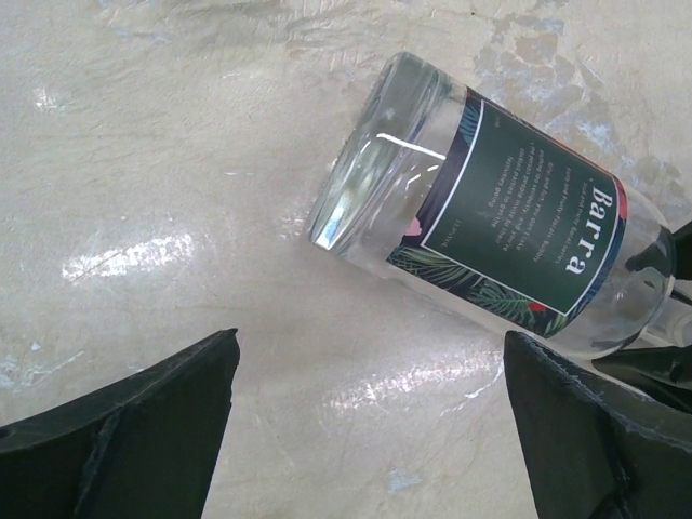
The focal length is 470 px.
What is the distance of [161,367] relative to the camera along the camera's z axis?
0.375 ft

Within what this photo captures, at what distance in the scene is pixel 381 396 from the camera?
0.829 ft

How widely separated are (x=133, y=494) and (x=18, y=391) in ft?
0.587

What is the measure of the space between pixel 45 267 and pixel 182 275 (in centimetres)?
6.0

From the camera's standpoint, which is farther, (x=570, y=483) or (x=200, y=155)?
(x=200, y=155)

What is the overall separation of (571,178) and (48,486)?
0.174 metres

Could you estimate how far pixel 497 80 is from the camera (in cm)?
26.9

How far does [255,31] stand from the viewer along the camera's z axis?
251 millimetres

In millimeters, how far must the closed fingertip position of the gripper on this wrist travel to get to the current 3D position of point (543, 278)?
71

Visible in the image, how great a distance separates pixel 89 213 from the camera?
0.778 feet

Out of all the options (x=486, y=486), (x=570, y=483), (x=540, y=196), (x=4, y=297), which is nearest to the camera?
(x=570, y=483)

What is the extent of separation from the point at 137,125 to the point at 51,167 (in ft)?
0.143

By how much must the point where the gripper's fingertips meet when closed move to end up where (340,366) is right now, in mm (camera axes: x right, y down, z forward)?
(-11, 31, 102)

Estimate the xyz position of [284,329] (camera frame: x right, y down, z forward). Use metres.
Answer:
(-0.031, 0.037, 0.247)

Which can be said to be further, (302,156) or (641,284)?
(302,156)

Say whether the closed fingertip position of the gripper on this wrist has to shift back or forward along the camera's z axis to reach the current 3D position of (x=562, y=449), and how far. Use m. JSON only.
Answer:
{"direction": "back", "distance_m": 0.055}

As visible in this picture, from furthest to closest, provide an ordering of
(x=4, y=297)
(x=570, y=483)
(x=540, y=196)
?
(x=4, y=297)
(x=540, y=196)
(x=570, y=483)

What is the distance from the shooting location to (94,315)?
0.774 feet

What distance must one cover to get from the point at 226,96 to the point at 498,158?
6.00 inches

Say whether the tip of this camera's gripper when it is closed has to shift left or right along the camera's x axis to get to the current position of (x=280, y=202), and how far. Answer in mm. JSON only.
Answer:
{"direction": "left", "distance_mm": 42}

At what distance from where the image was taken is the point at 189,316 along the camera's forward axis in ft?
0.792

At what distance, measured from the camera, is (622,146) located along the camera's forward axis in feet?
0.914

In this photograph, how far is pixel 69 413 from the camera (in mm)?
89

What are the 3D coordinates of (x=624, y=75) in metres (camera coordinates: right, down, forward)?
(0.179, -0.119, 0.281)

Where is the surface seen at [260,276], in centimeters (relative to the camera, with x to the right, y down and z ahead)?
(-4.4, 0.9, 24.7)

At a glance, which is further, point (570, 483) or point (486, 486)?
point (486, 486)

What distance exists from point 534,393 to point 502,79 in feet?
0.710
